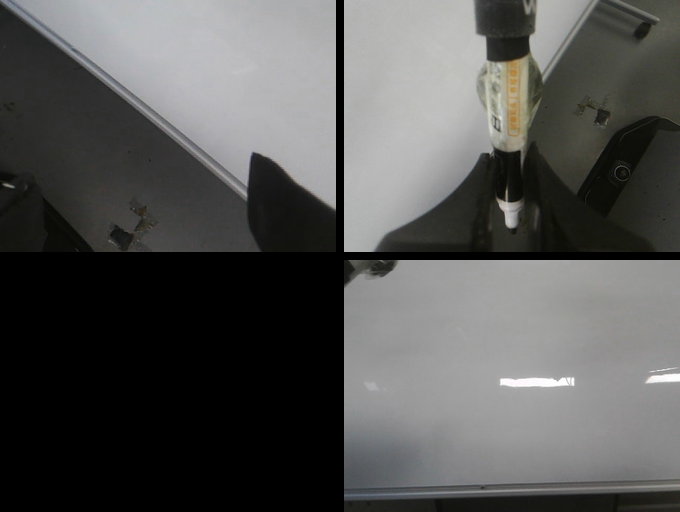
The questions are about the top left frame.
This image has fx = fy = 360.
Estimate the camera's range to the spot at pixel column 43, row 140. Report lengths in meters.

approximately 1.111 meters

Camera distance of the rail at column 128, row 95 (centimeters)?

approximately 47.6 centimeters

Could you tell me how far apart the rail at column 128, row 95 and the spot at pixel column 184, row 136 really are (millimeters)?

approximately 91 millimeters

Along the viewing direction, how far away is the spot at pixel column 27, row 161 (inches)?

approximately 42.9 inches

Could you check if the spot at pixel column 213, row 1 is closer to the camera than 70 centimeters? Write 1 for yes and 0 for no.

1

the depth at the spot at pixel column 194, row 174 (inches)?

approximately 44.3 inches

